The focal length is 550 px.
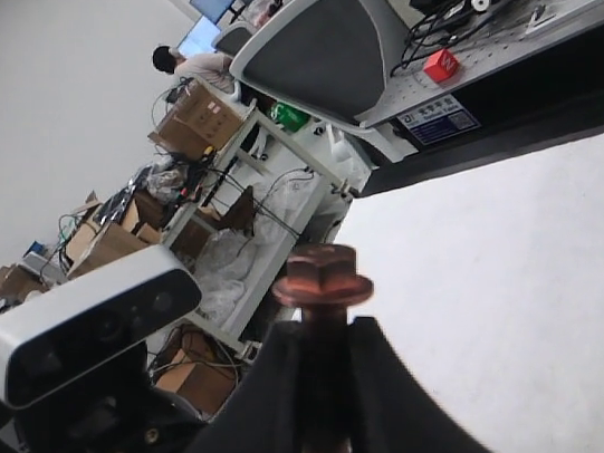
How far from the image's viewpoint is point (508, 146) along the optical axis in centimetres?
68.2

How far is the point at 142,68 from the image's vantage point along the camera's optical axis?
4.00 meters

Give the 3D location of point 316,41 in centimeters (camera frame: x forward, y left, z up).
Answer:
(132.9, -3.6, 45.3)

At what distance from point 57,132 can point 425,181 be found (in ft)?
11.62

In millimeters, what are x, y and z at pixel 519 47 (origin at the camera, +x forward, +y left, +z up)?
(678, -274, 226)

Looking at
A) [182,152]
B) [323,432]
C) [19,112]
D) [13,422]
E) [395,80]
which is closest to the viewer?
[323,432]

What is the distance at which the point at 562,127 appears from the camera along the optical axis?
0.62m

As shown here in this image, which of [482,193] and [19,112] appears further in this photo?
[19,112]

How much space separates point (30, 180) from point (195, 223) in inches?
59.72

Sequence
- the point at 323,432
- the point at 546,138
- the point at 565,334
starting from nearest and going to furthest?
the point at 323,432
the point at 565,334
the point at 546,138

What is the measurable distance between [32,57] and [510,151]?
381.9cm

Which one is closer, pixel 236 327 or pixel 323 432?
pixel 323 432

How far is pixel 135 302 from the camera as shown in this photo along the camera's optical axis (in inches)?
8.38

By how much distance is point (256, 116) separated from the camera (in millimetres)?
2822

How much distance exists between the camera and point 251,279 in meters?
2.66

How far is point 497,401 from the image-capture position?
0.45 meters

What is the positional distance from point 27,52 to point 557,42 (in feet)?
12.68

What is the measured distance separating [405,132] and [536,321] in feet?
1.63

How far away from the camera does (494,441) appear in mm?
429

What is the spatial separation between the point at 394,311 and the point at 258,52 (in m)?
0.95

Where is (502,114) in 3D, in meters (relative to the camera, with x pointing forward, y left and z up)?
(0.748, -0.279, 0.156)

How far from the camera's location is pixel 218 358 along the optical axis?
2.35m

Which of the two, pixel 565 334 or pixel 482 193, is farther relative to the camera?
pixel 482 193
